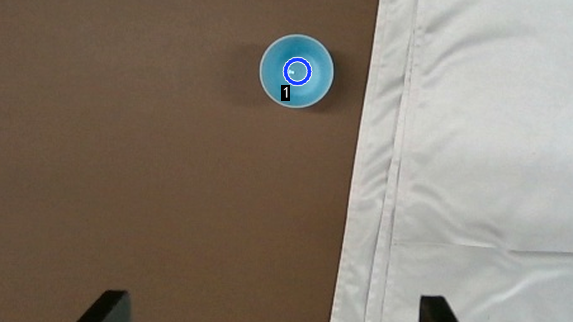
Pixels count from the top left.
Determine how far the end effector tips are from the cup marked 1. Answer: 44.4 cm
